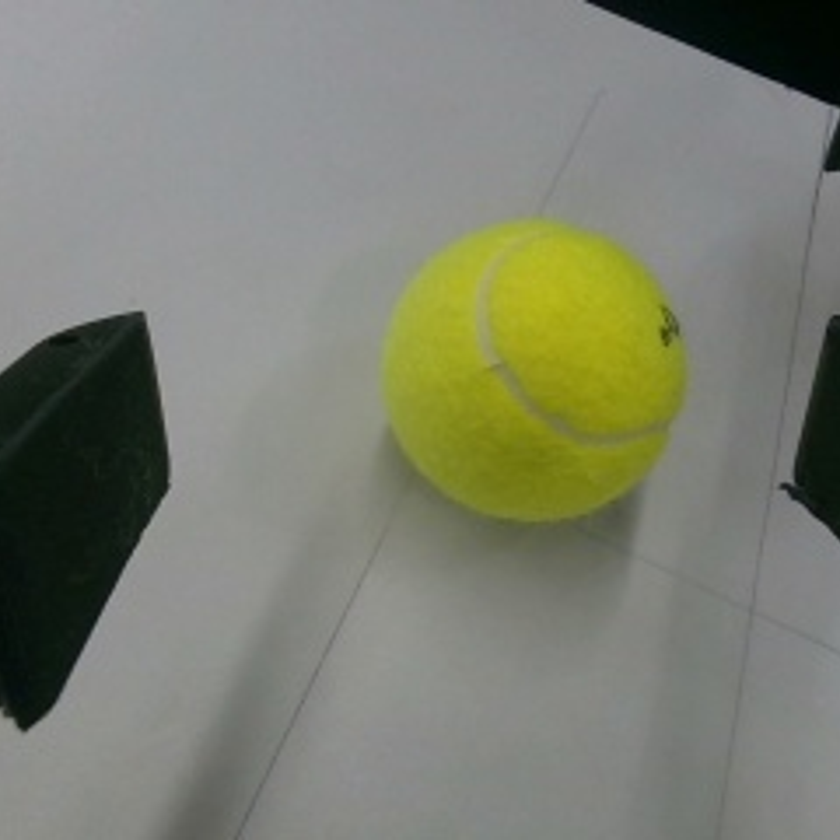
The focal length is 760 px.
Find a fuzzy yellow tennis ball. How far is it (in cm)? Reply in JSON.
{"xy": [533, 355], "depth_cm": 14.3}
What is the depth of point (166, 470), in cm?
10.1
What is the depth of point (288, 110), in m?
0.26
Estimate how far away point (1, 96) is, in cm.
22.9
